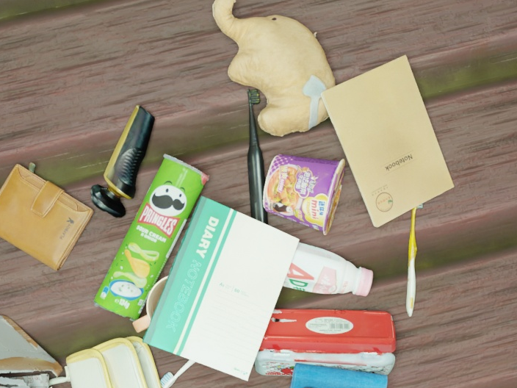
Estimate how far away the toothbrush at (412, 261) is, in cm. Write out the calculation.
Edges: (416, 207), (409, 317)
Physical span parallel to the image plane ≈ 16.5 cm
Span in the image = √((416 - 409)² + (317 - 207)²) = 110 px
Focal length ≈ 670 px
Distance from the camera = focal length · physical span / span in the image = 670 · 16.5 / 110 = 100.5 cm
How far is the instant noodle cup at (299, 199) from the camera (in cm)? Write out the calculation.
Edges: (341, 159), (324, 235)
Physical span parallel to the image plane ≈ 11.0 cm
Span in the image = √((341 - 324)² + (235 - 159)²) = 78 px
Distance from the camera = focal length · physical span / span in the image = 670 · 11.0 / 78 = 94.5 cm
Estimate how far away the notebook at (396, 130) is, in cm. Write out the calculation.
Edges: (362, 73), (416, 207)
Physical span parallel to the image plane ≈ 20.9 cm
Span in the image = √((416 - 362)² + (207 - 73)²) = 144 px
Distance from the camera = focal length · physical span / span in the image = 670 · 20.9 / 144 = 97.2 cm
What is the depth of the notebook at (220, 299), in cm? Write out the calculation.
Edges: (249, 216), (191, 361)
Physical span parallel to the image plane ≈ 21.0 cm
Span in the image = √((249 - 191)² + (361 - 216)²) = 156 px
Distance from the camera = focal length · physical span / span in the image = 670 · 21.0 / 156 = 90.2 cm
